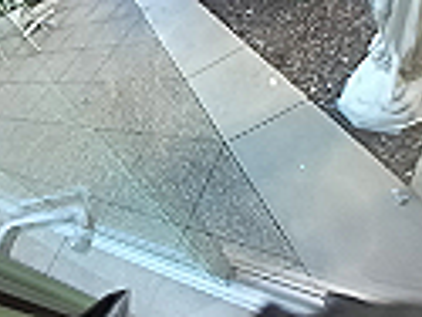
[request] camera to point <410, 35> distance pls
[reply] 112.5 cm
[request] camera to point <393, 146> distance pls
[reply] 139.3 cm
[request] camera to point <302, 227> distance pls
[reply] 104.9 cm
[request] camera to point <237, 132> distance pls
[reply] 167.2 cm
[request] camera to point <355, 160> distance pls
[reply] 140.6 cm
[request] camera to point <407, 184> distance pls
[reply] 113.6 cm
[request] Tell me if point <194, 302> is beyond 220 cm from the camera. Yes or no?
[reply] no
[request] Point <410, 35> and point <302, 227>: distance?
[reply] 77.0 cm
